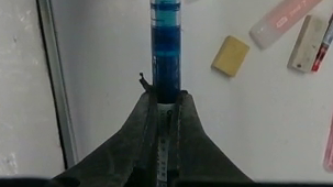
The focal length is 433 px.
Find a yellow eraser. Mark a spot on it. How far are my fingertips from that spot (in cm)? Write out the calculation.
Where the fingertips would meet: at (167, 103), depth ≈ 14.9 cm
Yellow eraser: at (230, 56), depth ≈ 39.4 cm
Ahead = object depth - fingertip depth = 39.4 - 14.9 = 24.5 cm
Right of the fingertips ≈ 4.8 cm
Down from the fingertips ≈ -1.1 cm
Straight-line distance = √(ahead² + right² + down²) = √(24.5² + 4.8² + (-1.1)²) = 25.0 cm
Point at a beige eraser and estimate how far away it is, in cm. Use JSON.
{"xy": [306, 43], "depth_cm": 41.3}
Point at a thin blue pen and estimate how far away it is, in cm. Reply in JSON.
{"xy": [166, 30], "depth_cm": 13.7}
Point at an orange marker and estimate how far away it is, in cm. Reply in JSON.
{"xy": [301, 2], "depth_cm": 40.8}
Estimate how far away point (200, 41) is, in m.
0.398
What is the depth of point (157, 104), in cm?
13.2
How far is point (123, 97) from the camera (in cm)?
38.2
